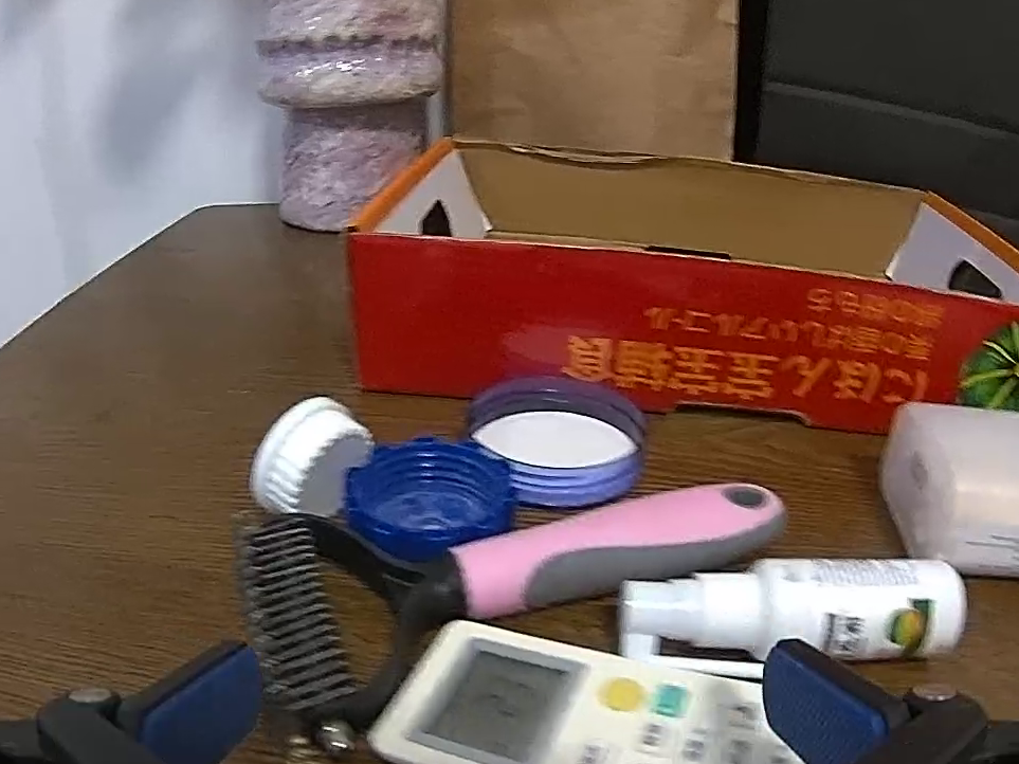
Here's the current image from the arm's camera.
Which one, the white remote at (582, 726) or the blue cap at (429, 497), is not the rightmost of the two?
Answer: the blue cap
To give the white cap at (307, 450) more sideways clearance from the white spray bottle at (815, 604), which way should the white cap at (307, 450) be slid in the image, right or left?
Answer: left
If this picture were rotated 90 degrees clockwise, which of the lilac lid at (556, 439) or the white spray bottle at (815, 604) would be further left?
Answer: the white spray bottle
